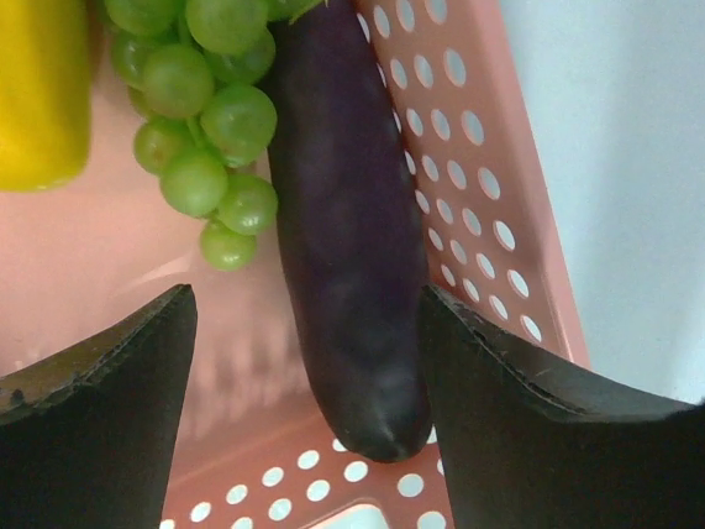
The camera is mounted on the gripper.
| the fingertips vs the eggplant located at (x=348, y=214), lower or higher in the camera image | Lower |
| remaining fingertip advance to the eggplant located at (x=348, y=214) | 20 millimeters |
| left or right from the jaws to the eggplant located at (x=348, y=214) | Right |
